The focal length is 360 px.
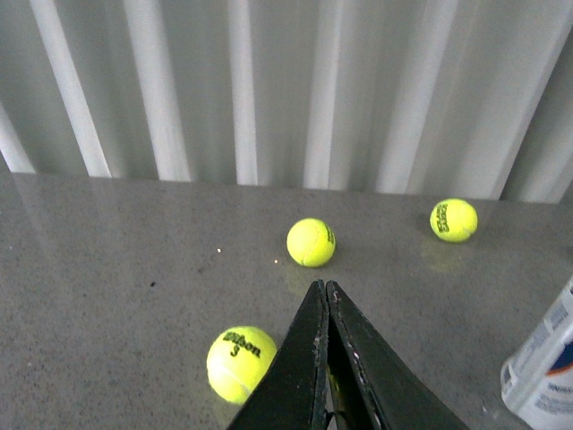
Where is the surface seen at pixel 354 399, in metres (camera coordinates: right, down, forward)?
(0.013, 0.034, 0.068)

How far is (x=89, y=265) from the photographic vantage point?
488 millimetres

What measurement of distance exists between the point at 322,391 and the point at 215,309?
0.393 m

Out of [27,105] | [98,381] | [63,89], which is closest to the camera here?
[98,381]

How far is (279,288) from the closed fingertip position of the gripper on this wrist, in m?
0.375

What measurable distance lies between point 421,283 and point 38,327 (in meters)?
0.479

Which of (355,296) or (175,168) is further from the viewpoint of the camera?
(175,168)

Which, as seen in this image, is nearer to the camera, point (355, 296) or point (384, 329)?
point (384, 329)

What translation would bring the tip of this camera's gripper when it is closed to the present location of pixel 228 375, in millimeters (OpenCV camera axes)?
(-59, 115, 210)

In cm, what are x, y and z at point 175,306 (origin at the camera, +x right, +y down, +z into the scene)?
(-13.5, 10.6, 43.6)

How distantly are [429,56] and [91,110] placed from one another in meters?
0.568

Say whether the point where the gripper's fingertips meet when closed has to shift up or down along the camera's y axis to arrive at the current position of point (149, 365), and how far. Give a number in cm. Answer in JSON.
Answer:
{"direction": "down", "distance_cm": 13.0}

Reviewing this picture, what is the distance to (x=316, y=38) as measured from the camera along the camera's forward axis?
0.556m

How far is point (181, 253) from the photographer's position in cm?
51.9

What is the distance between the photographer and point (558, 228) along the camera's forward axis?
63.5 cm

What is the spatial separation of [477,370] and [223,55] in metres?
0.569

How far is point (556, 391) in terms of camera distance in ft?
0.991

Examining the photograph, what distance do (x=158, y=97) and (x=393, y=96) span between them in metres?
0.402

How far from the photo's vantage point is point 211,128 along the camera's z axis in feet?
2.190

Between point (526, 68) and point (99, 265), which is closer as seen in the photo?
point (99, 265)

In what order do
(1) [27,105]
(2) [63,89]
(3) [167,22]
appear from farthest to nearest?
(1) [27,105] > (2) [63,89] > (3) [167,22]

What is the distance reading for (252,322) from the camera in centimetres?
42.1

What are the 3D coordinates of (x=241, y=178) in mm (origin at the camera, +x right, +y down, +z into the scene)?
(-88, -81, 701)

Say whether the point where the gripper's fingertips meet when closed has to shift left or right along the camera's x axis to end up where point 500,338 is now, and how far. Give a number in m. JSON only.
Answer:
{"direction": "right", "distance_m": 0.248}

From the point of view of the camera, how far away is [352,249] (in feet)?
1.801

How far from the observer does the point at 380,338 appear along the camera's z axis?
0.075m

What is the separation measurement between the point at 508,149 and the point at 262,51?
466 mm
